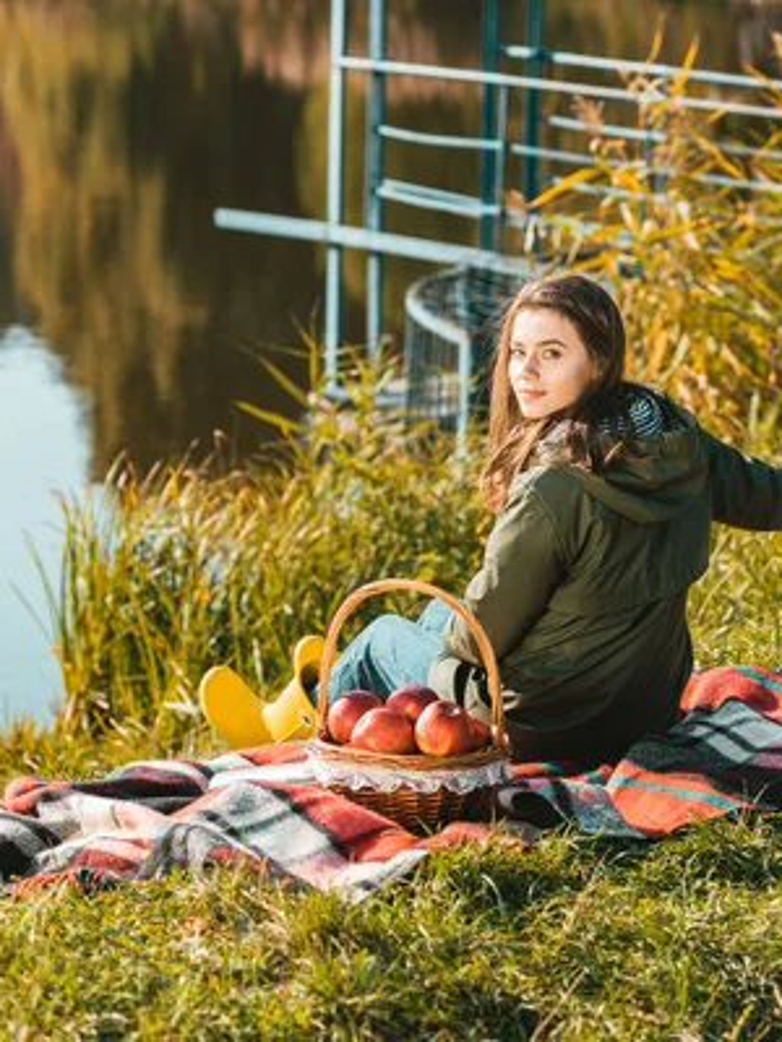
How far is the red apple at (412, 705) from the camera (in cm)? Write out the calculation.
Endpoints: (400, 715), (429, 687)
Real span ≈ 7.3 cm
Span in pixels = √((429 - 400)² + (715 - 687)²) = 40 px
Focal length ≈ 2010 px
Depth = focal length · real span / span in pixels = 2010 · 7.3 / 40 = 366.8 cm
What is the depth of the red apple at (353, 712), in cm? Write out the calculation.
Endpoints: (373, 693), (330, 740)
Real span ≈ 11.8 cm
Span in pixels = √((373 - 330)² + (740 - 693)²) = 64 px
Depth = focal length · real span / span in pixels = 2010 · 11.8 / 64 = 370.6 cm
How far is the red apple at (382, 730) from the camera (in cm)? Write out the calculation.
Endpoints: (348, 742), (415, 742)
Real span ≈ 12.0 cm
Span in pixels = 415 - 348 = 67 px
Depth = focal length · real span / span in pixels = 2010 · 12.0 / 67 = 360.0 cm
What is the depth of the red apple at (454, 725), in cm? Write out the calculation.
Endpoints: (414, 730), (485, 730)
Real span ≈ 12.5 cm
Span in pixels = 485 - 414 = 71 px
Depth = focal length · real span / span in pixels = 2010 · 12.5 / 71 = 353.9 cm
